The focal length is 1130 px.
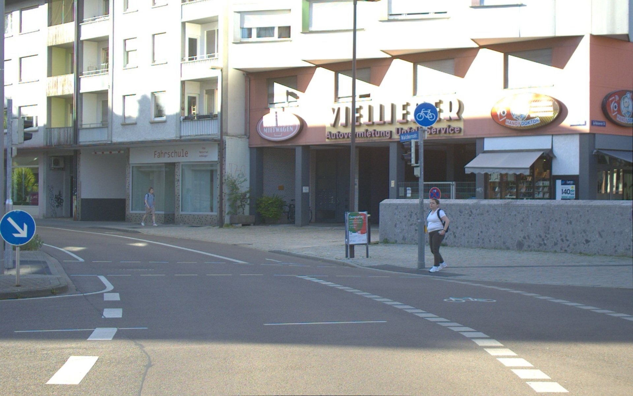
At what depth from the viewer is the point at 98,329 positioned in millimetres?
14329

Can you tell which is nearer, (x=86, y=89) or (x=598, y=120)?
(x=598, y=120)

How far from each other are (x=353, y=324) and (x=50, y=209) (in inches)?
1985

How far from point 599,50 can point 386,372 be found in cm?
3040

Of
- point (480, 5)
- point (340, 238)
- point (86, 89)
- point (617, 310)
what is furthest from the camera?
point (86, 89)

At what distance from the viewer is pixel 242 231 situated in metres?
51.0

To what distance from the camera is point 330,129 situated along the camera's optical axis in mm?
48349

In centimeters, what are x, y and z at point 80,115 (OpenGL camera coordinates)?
(-1308, 438, -6317)

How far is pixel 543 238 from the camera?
3160 centimetres

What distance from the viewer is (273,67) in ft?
162

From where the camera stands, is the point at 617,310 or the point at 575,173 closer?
the point at 617,310

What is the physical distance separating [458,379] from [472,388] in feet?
1.47

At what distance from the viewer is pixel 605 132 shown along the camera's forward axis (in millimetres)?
38816

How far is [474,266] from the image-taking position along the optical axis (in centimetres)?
2999

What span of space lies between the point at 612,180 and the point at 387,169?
12.9 meters

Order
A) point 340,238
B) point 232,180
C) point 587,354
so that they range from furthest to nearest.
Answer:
point 232,180
point 340,238
point 587,354

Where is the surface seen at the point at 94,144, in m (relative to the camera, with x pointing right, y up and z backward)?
(-11.67, 2.63, -59.91)

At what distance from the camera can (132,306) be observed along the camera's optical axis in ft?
59.2

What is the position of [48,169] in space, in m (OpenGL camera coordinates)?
(-14.84, 1.33, -63.10)

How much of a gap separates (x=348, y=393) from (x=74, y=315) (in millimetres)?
8080

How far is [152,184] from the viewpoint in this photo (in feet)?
187

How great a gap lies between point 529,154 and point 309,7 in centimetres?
1309
